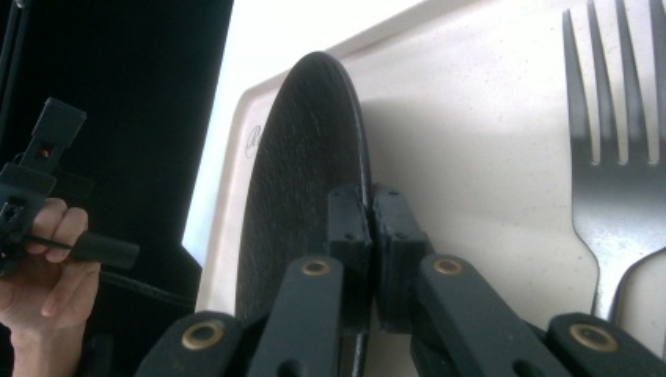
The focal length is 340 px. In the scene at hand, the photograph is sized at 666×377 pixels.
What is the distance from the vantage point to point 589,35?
0.337 feet

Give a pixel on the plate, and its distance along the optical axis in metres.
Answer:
(307, 181), 0.183 metres

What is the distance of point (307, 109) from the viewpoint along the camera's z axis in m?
0.187

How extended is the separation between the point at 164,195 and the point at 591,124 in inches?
44.52

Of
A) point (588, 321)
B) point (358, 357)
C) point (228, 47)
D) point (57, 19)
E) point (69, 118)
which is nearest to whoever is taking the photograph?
point (588, 321)

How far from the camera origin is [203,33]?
102.3 centimetres

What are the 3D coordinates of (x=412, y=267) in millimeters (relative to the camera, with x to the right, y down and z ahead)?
(18, 18, 77)

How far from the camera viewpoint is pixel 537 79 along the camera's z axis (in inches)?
4.45

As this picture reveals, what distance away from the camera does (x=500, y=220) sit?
11.6cm

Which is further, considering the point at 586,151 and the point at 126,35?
the point at 126,35

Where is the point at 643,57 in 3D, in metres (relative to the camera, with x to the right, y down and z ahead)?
(0.083, -0.035, 0.091)

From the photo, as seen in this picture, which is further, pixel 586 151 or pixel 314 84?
pixel 314 84

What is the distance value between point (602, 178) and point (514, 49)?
2.19 inches

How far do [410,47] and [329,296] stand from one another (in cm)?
14.3

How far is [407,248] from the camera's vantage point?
7.7 cm

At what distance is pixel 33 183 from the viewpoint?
19.5cm

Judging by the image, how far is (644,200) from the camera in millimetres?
86

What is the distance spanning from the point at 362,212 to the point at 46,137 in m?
0.279

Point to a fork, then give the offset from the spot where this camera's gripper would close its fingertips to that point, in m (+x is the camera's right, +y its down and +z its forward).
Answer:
(621, 189), offset (0.068, -0.006, -0.022)
